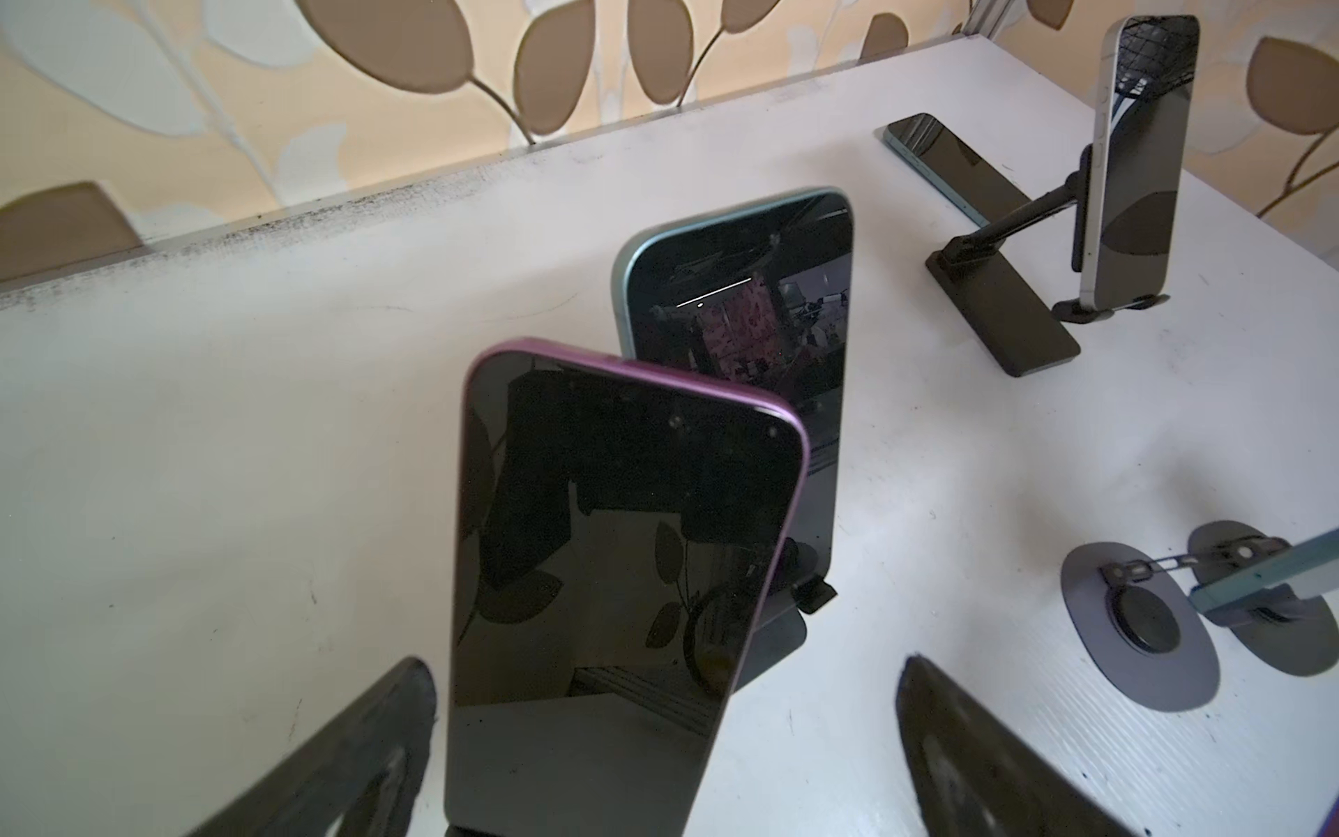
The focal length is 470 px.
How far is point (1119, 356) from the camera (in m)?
0.362
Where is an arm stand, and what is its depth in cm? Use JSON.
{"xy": [1005, 313], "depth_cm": 35.5}
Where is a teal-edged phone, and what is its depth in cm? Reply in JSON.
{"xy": [738, 326], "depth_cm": 12.1}
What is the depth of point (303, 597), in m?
0.211
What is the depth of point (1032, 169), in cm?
47.5
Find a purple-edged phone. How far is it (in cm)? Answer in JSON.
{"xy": [615, 551], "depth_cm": 10.1}
